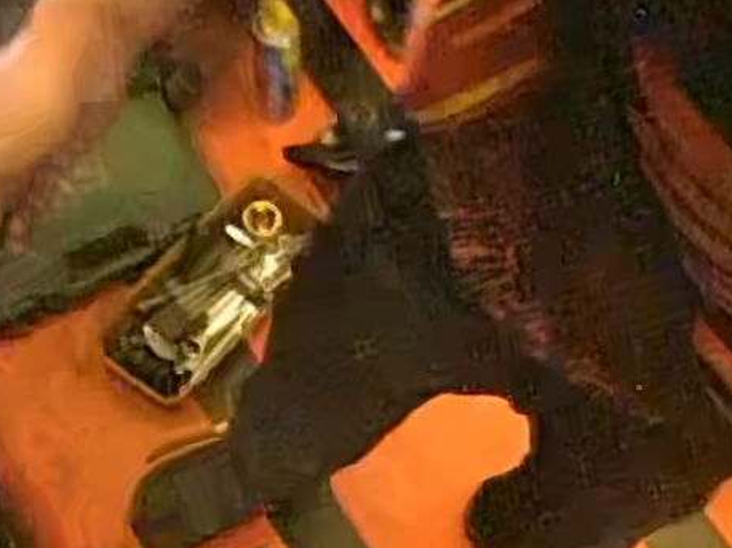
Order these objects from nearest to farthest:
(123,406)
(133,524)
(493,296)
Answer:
(493,296) → (133,524) → (123,406)

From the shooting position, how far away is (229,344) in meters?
1.440

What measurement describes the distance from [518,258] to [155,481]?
2.988 feet

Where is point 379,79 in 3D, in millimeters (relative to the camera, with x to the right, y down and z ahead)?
(20, -293, 1634)

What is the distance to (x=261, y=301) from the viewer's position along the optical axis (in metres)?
1.447

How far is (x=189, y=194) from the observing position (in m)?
1.502

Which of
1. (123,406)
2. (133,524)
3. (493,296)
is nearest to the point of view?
(493,296)

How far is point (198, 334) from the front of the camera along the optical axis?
1438 millimetres

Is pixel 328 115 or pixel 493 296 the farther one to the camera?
pixel 328 115

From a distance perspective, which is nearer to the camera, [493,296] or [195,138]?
[493,296]

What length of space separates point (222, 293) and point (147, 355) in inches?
5.17

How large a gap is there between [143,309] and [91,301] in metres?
0.081

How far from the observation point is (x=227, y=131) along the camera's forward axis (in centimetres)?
152.0

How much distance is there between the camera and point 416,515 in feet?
4.395

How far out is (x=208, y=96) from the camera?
4.868 feet

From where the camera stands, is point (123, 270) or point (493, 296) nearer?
point (493, 296)

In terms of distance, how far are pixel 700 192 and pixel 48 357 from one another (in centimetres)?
128.9

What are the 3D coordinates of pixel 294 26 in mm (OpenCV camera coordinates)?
(-97, -336, 1476)

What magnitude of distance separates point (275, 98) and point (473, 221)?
100.7 centimetres

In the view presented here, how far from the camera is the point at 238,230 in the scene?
148.3cm

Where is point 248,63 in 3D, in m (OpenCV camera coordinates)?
(-0.161, -0.288, 1.482)

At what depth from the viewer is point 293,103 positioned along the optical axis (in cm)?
154.4

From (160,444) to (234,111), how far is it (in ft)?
1.558
